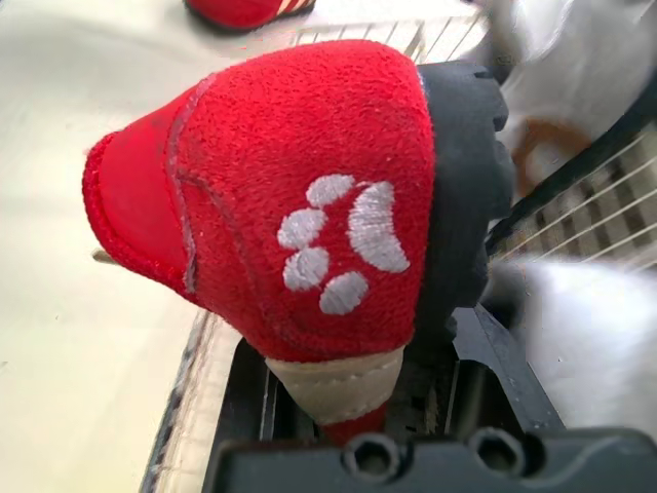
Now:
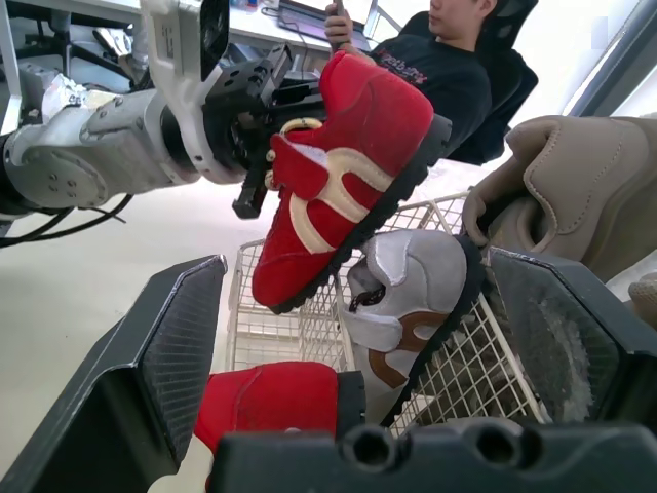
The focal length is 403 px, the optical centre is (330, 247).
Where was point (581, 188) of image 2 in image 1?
out of view
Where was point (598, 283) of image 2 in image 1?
on the gripper
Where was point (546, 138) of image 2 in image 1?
out of view
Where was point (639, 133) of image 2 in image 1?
out of view
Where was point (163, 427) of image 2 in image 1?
on the gripper
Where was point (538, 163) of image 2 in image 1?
out of view
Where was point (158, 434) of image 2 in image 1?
on the gripper
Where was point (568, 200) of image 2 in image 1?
out of view
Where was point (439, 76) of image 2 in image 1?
out of view
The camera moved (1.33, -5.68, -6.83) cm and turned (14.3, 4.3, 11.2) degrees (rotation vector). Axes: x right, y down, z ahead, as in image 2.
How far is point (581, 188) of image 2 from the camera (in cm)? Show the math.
Same point in image 1: out of view, so can't triangulate
Estimated depth ≈ 16.3 cm
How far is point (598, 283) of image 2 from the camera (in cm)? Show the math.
Same point in image 1: it moves with the camera, so can't triangulate
Estimated depth ≈ 7.4 cm
